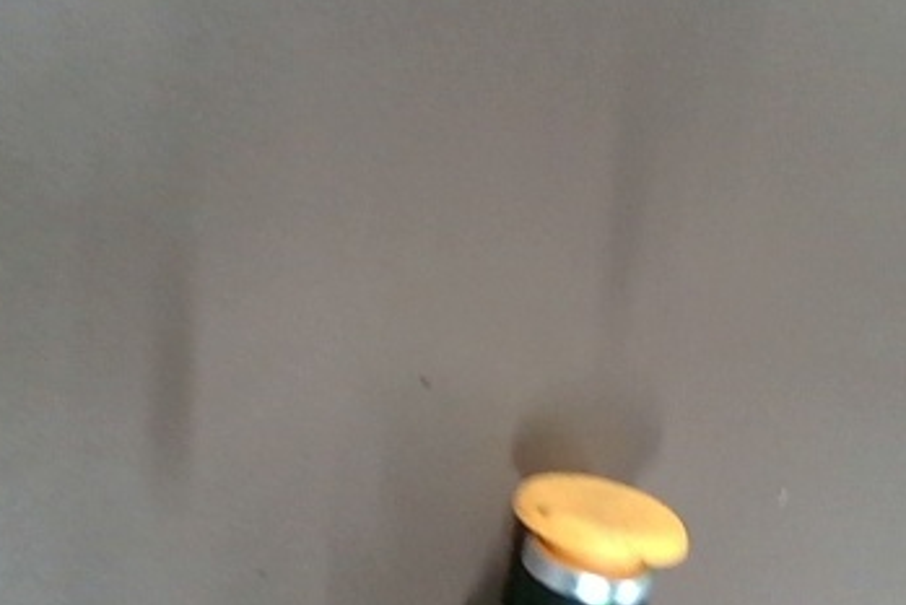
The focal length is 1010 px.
Side to side, the width of the yellow button @ [595, 523] is about 0.038 meters.
